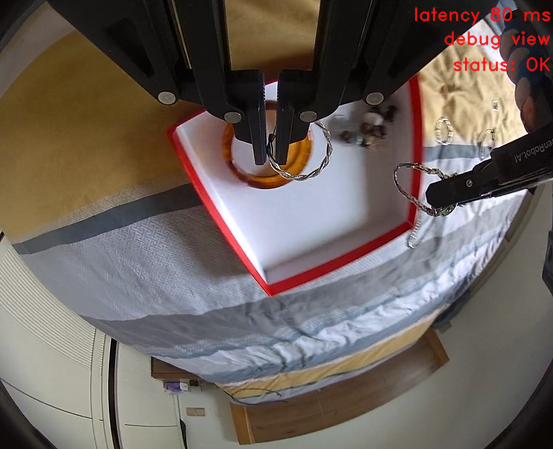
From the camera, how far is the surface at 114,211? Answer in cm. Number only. 16.4
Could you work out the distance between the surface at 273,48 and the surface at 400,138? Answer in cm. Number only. 15.4
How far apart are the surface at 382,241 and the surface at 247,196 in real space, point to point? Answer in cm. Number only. 17.0
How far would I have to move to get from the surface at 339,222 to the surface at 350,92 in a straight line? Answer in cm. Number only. 19.0
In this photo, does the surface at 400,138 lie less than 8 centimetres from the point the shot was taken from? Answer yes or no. no
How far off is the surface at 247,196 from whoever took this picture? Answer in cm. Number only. 19.6
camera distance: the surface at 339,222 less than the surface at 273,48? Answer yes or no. no
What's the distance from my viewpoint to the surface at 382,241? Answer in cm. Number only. 23.4
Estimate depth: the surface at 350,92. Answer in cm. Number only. 6.8
